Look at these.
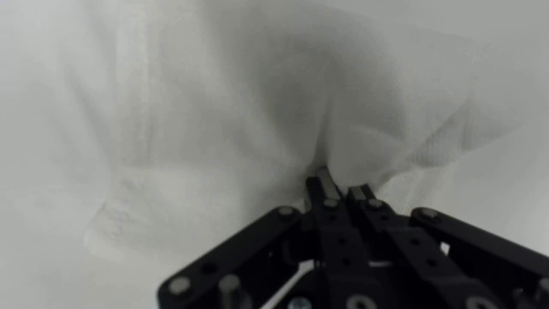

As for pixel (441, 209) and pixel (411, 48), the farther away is pixel (441, 209).
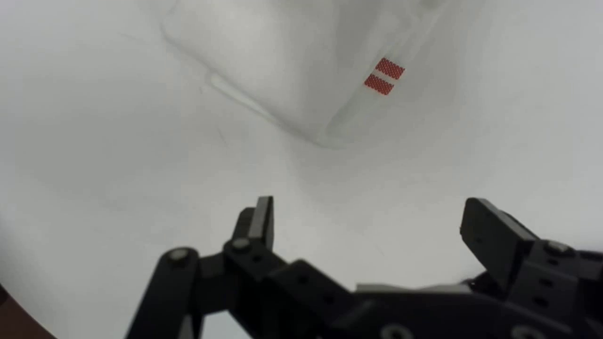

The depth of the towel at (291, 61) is 28.3 cm.
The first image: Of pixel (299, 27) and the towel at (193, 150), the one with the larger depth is the towel at (193, 150).
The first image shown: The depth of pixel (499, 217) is 18.5 cm.
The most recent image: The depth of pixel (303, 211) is 37.4 cm.
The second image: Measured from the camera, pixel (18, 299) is 49.5 cm away.
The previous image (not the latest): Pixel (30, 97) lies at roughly 17.4 cm from the camera.
